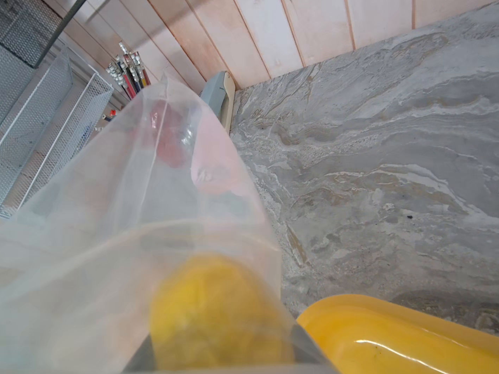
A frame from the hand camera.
In this picture, the yellow tray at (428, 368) is left of the gripper or right?
=> right
Distance of the yellow tray from the lens?
=> 175 mm
In the wrist cam, what up/down offset separates the end effector's pointing axis from the yellow tray?
=> 91 mm down
